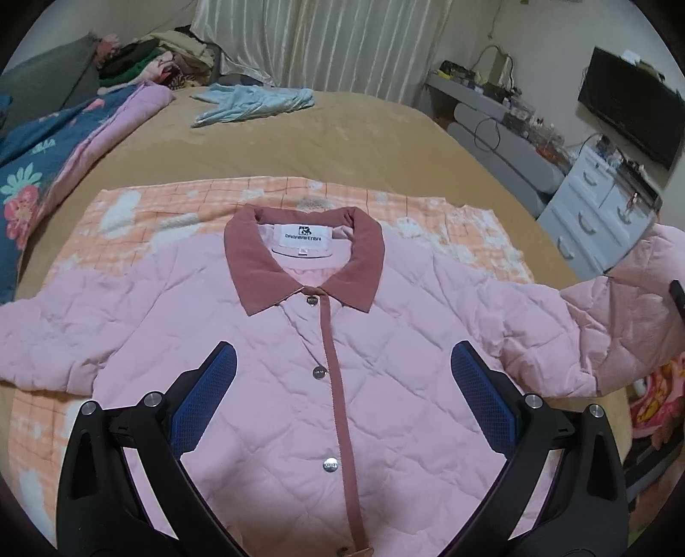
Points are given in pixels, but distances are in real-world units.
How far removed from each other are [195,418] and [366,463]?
204mm

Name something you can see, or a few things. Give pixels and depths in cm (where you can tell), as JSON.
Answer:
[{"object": "tan bedspread", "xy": [321, 142], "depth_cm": 68.9}, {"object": "light blue garment", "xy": [257, 103], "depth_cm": 75.5}, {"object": "wall television", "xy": [634, 116]}, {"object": "orange checked blanket", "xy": [141, 210], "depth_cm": 39.1}, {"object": "floral quilt", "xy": [52, 159]}, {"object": "dusty-red collar", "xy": [252, 275], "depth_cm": 32.0}]

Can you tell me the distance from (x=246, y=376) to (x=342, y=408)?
0.340 feet

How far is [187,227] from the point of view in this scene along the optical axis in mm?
386

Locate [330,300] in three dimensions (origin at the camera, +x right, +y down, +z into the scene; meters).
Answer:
(-0.016, 0.034, 0.329)

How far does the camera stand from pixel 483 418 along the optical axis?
0.238 ft

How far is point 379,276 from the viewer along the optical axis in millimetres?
356

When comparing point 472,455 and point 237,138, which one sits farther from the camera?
point 237,138

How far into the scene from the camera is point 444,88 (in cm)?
185.0

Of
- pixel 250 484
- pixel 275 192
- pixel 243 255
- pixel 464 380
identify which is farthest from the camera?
pixel 275 192

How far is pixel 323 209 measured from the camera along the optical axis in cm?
44.8

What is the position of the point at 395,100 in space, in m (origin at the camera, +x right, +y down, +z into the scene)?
(0.533, -1.729, 2.211)

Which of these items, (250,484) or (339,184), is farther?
(339,184)

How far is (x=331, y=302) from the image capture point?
1.075 ft

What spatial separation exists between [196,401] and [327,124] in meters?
0.92

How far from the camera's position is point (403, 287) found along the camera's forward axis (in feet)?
1.16

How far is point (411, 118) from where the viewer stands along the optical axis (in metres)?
1.11

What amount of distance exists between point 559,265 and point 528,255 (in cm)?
14.4
